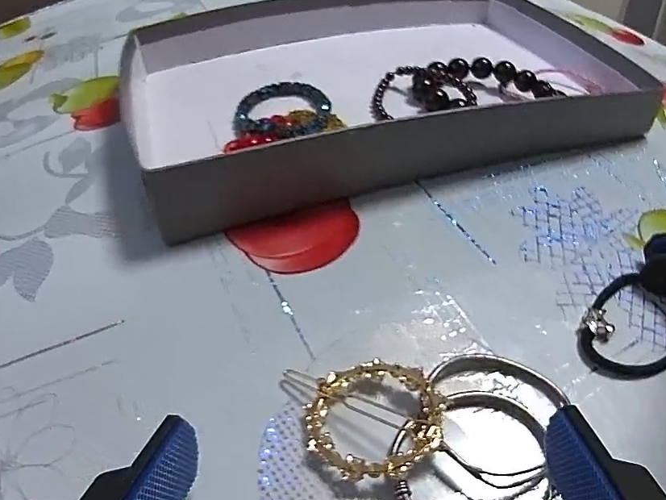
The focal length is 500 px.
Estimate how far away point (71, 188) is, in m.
0.210
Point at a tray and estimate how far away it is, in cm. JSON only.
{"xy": [186, 72], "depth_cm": 29.2}
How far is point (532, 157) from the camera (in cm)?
24.3
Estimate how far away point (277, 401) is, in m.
0.144
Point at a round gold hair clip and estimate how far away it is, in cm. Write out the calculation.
Position in the image: (423, 432)
Edges: (304, 424), (443, 414)
Size in pixels = sqrt((443 - 304)^2 + (424 - 414)^2) = 139 px
Actual size ≈ 3.9 cm
Distance from the camera = focal length * actual size / size in pixels = 500 * 3.9 / 139 = 14.0 cm
